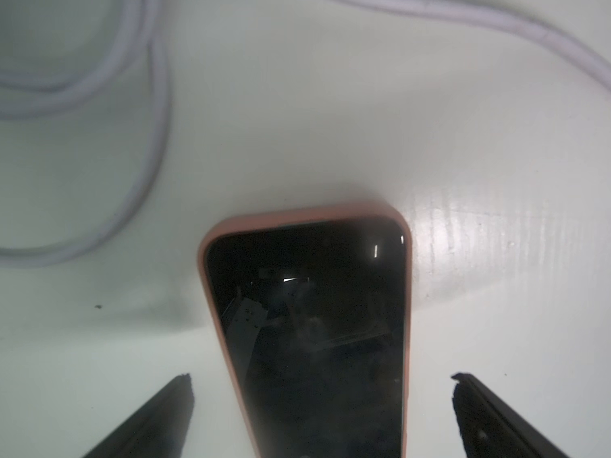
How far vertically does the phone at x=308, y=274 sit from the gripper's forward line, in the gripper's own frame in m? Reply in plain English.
0.032 meters up relative to the gripper axis.
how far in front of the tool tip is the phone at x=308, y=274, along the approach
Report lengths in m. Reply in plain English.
About 0.017 meters along the axis.
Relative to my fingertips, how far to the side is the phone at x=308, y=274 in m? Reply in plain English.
0.005 meters to the left, roughly.
